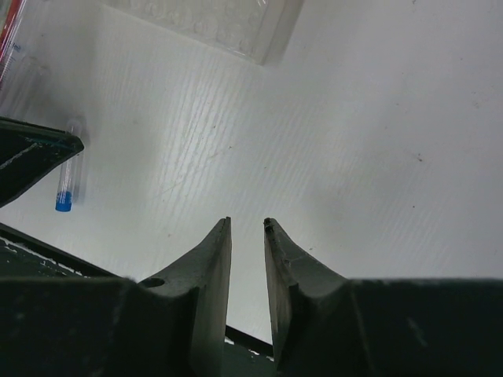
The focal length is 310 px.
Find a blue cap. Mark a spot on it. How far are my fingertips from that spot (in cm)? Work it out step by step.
Where the fingertips would meet: pixel (247, 224), depth ≈ 14.9 cm
Blue cap: pixel (64, 200), depth ≈ 28.1 cm
Forward = object depth - fingertip depth = 28.1 - 14.9 = 13.2 cm
Right of the fingertips ≈ -17.1 cm
Down from the fingertips ≈ -0.6 cm
Distance = sqrt(forward^2 + right^2 + down^2) = sqrt(13.2^2 + (-17.1)^2 + (-0.6)^2) = 21.6 cm
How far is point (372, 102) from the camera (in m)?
0.22
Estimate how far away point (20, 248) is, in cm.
31.2
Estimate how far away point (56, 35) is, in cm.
25.3
